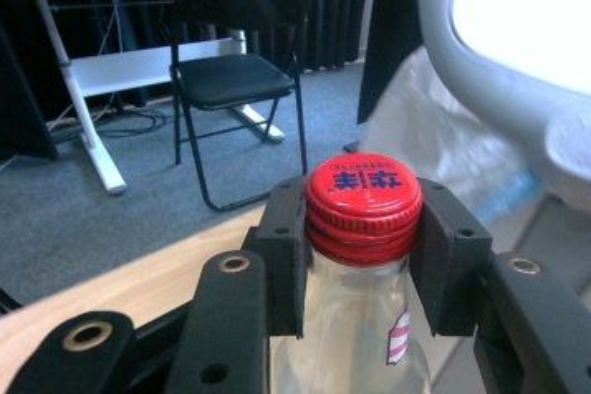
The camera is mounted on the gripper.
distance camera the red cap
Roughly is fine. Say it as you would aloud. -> Nine centimetres
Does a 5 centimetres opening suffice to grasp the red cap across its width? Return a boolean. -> True
